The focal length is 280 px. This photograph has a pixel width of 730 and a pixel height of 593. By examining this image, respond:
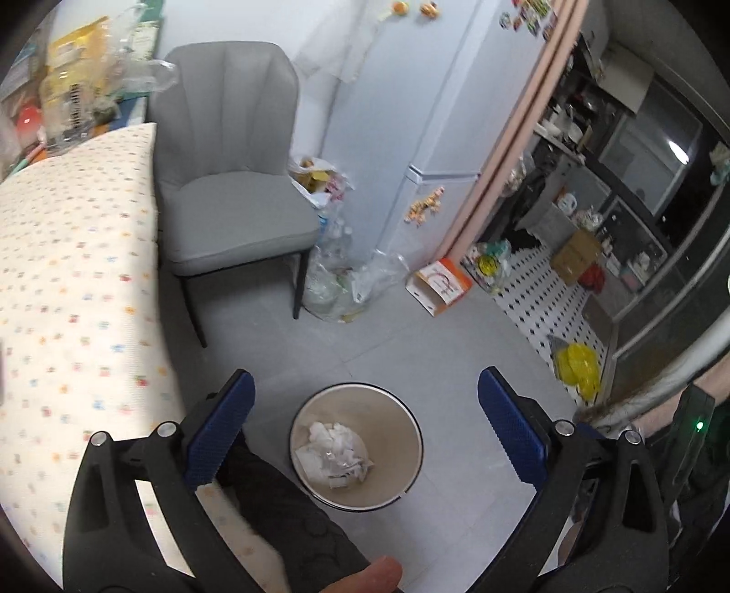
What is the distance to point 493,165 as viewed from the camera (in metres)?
1.012

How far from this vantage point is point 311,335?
1028mm

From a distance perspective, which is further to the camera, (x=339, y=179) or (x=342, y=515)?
(x=339, y=179)

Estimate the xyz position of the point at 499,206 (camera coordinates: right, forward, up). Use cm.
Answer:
(78.8, 145.2, 50.1)

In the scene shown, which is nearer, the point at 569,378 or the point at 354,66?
the point at 354,66

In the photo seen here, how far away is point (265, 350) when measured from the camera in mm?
934

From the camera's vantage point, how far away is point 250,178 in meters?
0.808

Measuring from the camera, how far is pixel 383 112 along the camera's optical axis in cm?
82.3

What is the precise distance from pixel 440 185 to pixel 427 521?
46.30 inches

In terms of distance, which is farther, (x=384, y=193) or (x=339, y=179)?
(x=339, y=179)

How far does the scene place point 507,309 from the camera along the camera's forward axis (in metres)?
1.481

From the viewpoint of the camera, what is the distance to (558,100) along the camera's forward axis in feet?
4.037

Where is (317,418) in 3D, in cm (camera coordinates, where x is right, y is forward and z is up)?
(-10.1, 56.1, -27.2)

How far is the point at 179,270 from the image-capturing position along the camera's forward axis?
55.6 centimetres

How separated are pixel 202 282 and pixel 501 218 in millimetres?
1626

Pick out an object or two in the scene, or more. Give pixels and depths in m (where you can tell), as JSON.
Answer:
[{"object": "round beige waste bin", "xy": [413, 445], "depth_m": 0.475}, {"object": "spotted cream worktop", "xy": [69, 274]}, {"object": "grey upholstered chair", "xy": [237, 183], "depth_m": 0.773}, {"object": "grey tile floor", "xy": [411, 347], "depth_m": 1.126}]

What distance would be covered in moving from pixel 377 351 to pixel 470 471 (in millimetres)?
602

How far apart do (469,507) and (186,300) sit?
114.9cm
